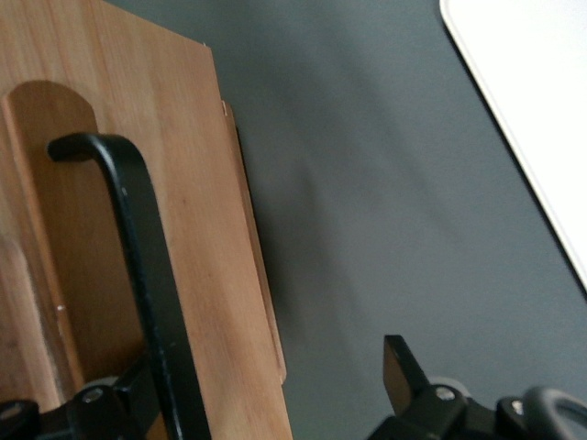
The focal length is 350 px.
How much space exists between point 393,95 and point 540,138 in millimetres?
126

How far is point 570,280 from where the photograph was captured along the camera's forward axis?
0.950 ft

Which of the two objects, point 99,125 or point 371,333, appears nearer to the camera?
point 99,125

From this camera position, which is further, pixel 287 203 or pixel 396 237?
pixel 287 203

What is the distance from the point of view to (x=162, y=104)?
0.17m

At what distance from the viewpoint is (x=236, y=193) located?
0.21m

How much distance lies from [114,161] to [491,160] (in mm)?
296

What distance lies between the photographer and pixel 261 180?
1.305 feet

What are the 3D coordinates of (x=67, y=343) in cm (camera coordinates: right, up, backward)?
(-7.4, -3.9, -11.2)

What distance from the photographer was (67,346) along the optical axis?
112 mm

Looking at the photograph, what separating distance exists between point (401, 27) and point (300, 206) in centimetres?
19.3

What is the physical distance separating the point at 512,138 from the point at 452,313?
165 mm

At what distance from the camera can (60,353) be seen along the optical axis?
0.363ft

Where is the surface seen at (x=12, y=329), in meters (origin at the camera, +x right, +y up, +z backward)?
(-0.091, -0.035, -0.112)

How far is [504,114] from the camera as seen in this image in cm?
28.8

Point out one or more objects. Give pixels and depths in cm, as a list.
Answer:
- handle (148, 266): 10.4 cm

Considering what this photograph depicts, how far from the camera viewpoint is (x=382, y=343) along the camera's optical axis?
37.0cm

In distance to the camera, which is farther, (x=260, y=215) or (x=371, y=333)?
(x=260, y=215)
